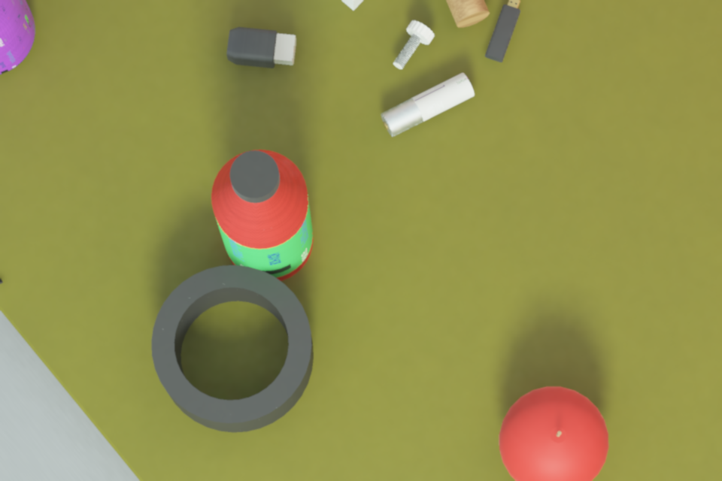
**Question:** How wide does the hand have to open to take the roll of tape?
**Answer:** 10 cm

